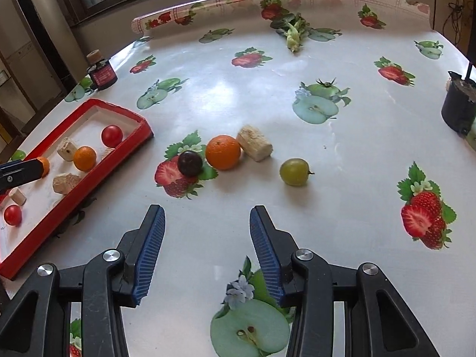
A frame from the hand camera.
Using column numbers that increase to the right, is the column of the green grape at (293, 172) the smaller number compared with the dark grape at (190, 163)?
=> No.
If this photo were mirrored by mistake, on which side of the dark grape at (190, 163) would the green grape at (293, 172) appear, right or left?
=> Left.
